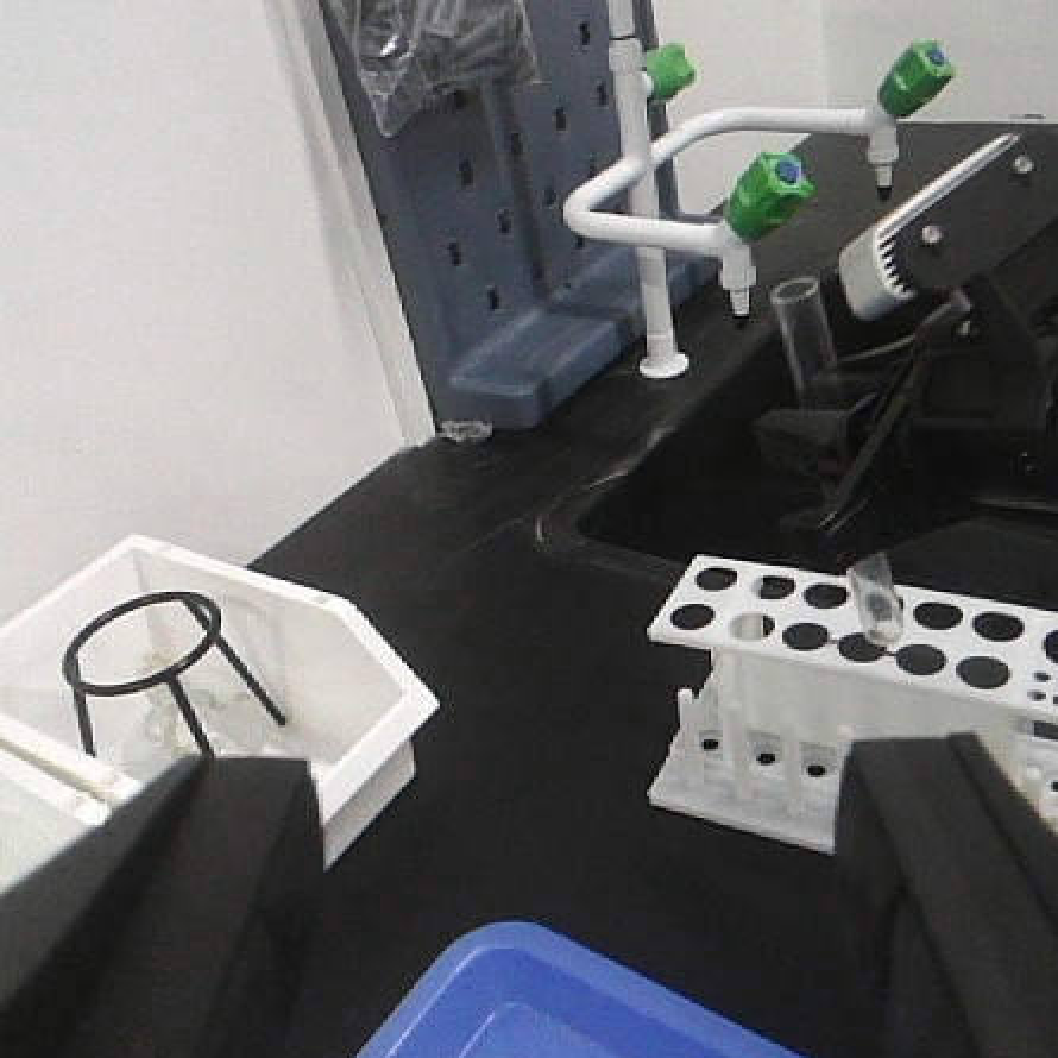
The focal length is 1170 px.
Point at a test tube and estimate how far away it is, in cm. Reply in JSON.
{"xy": [795, 298], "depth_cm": 43.7}
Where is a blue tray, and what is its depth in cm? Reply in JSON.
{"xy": [521, 1040], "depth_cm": 53.0}
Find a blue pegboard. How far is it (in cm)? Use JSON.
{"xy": [521, 307], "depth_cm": 106.4}
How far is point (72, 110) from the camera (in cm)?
71.7
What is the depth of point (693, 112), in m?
1.312
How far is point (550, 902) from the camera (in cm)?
59.4
